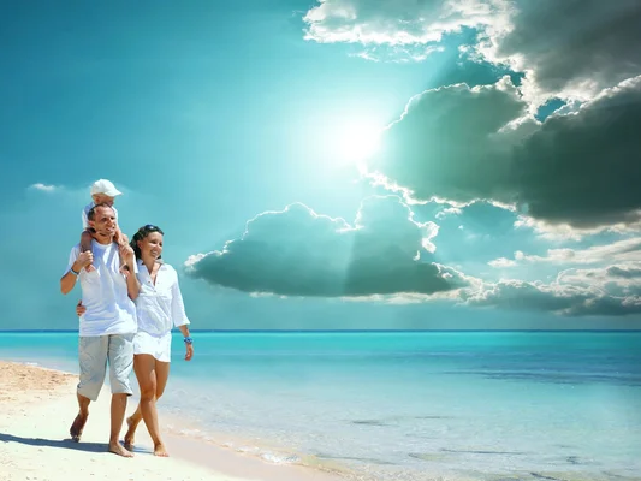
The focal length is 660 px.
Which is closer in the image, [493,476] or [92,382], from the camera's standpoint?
[92,382]

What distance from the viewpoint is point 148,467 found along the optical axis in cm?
494

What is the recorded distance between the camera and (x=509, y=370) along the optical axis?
77.0ft

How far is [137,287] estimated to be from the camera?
5074mm

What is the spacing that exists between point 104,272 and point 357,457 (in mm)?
3590

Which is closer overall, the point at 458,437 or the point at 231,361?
the point at 458,437

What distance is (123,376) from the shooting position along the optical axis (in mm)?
4961

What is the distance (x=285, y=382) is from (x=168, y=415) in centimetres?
721

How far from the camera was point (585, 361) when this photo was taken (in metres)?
31.1

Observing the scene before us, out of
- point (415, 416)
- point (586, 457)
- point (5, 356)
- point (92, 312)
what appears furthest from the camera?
point (5, 356)

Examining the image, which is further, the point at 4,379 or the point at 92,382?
the point at 4,379

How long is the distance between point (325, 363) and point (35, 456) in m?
23.3

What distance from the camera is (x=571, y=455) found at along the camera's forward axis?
7.74 meters

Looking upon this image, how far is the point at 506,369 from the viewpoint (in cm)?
2419

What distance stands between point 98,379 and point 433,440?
4648mm

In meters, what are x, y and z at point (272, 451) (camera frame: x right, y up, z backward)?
(-0.53, -2.32, -7.25)

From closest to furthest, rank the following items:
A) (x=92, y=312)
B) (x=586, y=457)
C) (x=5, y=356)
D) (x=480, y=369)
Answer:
(x=92, y=312), (x=586, y=457), (x=480, y=369), (x=5, y=356)

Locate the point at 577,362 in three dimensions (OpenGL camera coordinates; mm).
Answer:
(11696, -5549, -29920)

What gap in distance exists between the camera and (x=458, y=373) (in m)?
22.0

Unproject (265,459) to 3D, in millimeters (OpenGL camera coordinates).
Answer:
(-566, -2247, -6766)

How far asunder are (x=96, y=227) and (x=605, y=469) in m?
5.77

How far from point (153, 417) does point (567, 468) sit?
441 cm

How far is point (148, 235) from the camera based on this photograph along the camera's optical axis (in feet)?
17.3
